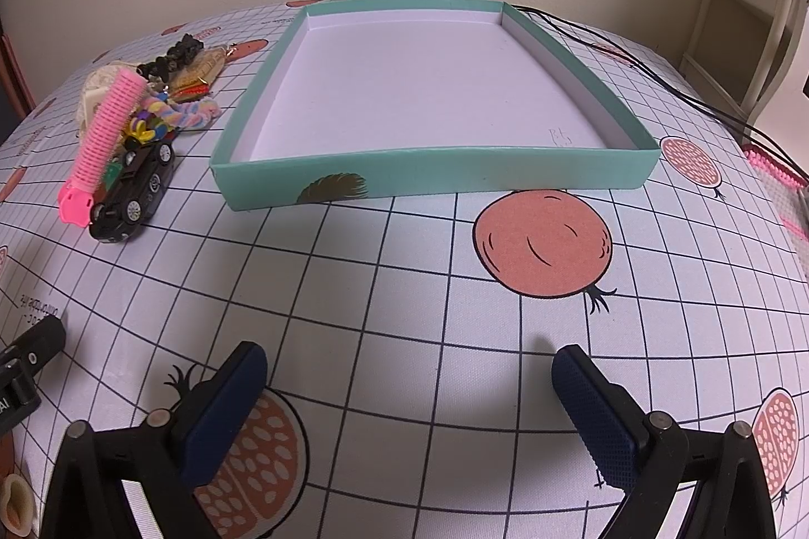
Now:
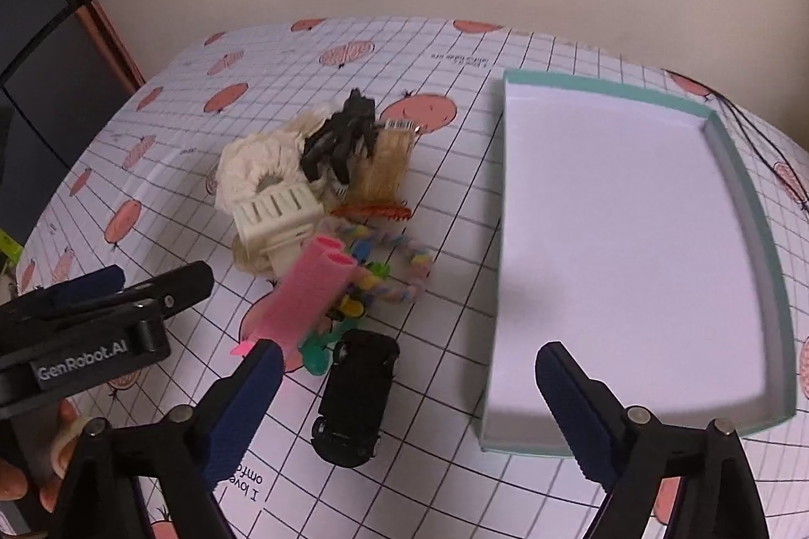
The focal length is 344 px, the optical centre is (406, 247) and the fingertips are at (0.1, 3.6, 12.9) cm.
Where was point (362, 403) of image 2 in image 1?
[130, 180]
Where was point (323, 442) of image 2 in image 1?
[98, 224]
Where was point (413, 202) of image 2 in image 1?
[218, 89]
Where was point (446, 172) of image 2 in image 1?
[248, 71]
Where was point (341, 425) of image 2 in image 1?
[112, 203]
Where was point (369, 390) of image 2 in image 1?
[138, 170]
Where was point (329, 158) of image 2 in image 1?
[157, 70]
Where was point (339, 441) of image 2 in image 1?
[110, 218]
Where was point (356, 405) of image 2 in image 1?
[125, 186]
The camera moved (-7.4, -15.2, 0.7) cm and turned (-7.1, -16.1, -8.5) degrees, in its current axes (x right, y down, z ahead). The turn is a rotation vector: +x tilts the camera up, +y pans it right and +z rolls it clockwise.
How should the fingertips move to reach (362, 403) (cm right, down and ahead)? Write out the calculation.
Same point in image 1: (130, 180)
Lens distortion: too large to triangulate
Depth by eye ≈ 15.9 cm
Right of the camera ≈ -2.2 cm
Down from the camera ≈ 7.9 cm
Offset = (right, down, depth) - fingertips = (-2.2, 7.9, 15.9) - (0.1, 3.6, 12.9) = (-2.3, 4.3, 3.0) cm
Between the fingers? no
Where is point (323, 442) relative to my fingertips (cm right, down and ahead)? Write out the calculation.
Same point in image 1: (98, 224)
Lens distortion: too large to triangulate
Depth by eye ≈ 15.1 cm
Right of the camera ≈ -4.2 cm
Down from the camera ≈ 10.0 cm
Offset = (right, down, depth) - fingertips = (-4.2, 10.0, 15.1) - (0.1, 3.6, 12.9) = (-4.3, 6.4, 2.2) cm
Between the fingers? no
